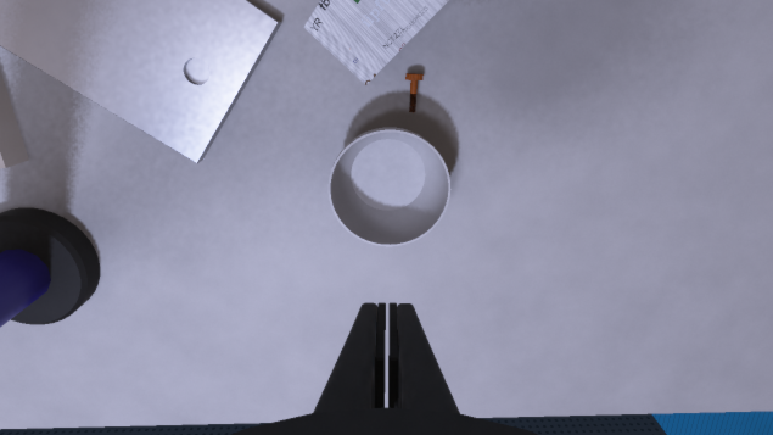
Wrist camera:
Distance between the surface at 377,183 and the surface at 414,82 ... 77 mm
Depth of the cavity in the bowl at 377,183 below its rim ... 35 mm
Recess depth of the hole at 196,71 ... 5 mm
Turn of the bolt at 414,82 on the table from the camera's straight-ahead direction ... 6 degrees
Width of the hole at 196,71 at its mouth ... 17 mm
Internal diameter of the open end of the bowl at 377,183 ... 78 mm
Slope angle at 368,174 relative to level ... 0 degrees
